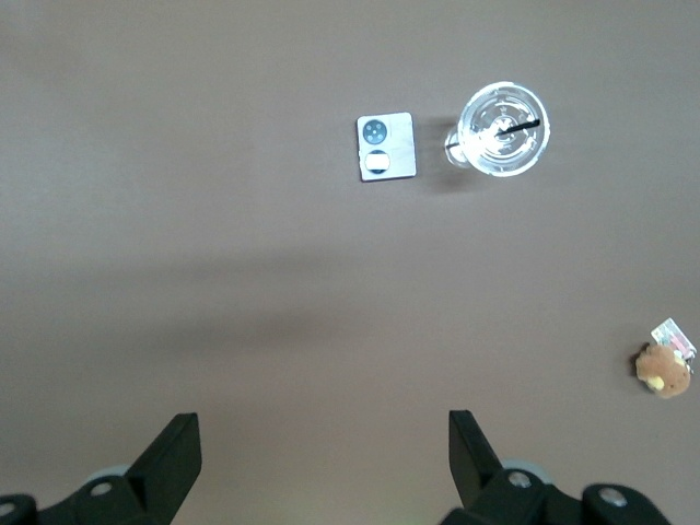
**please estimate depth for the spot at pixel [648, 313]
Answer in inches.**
Its depth is about 24 in.

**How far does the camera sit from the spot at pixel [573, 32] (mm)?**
Depth: 554 mm.

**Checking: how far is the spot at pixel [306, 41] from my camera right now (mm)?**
Its depth is about 553 mm.

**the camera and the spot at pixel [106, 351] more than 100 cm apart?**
no

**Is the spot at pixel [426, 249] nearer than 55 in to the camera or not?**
yes

